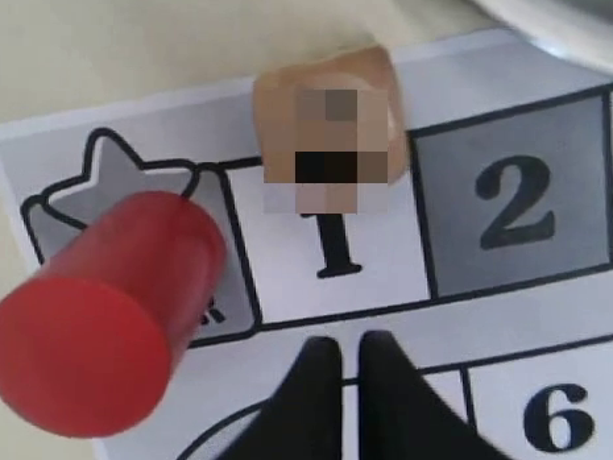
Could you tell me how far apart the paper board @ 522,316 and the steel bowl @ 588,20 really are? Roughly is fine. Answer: 9cm
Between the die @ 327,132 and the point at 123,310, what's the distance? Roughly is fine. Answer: 5cm
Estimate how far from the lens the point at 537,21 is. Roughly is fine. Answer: 10cm
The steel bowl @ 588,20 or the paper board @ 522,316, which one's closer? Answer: The steel bowl
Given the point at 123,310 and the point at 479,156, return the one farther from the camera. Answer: The point at 479,156
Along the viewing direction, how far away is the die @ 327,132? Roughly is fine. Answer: 13cm
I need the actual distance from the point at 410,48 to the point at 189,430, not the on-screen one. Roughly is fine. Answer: 12cm
